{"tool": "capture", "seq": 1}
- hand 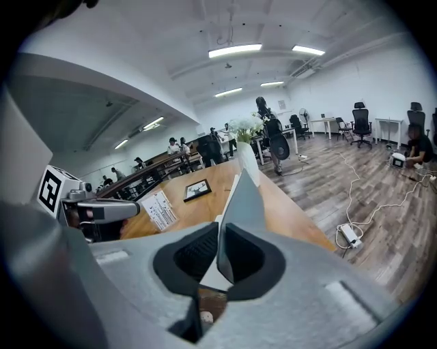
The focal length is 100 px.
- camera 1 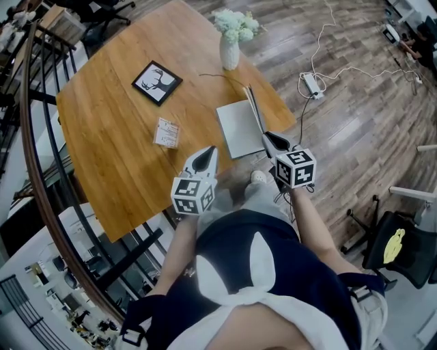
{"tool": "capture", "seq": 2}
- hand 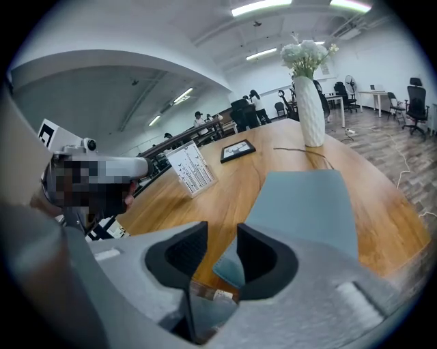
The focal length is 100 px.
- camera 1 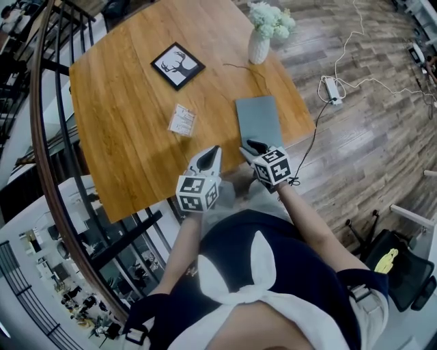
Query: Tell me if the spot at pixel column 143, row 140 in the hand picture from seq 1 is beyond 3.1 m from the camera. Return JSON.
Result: {"estimate": true}
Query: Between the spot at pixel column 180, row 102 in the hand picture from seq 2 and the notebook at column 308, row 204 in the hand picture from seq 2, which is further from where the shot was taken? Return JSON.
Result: {"estimate": "spot at pixel column 180, row 102 in the hand picture from seq 2"}
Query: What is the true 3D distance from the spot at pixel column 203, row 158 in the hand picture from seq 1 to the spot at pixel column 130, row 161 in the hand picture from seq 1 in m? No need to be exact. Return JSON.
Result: {"estimate_m": 5.7}
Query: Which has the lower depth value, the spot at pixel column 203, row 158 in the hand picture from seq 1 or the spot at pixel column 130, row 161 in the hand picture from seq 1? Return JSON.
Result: {"estimate": "spot at pixel column 203, row 158 in the hand picture from seq 1"}
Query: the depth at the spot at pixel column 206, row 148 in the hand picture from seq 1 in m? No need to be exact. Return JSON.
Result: {"estimate_m": 2.2}
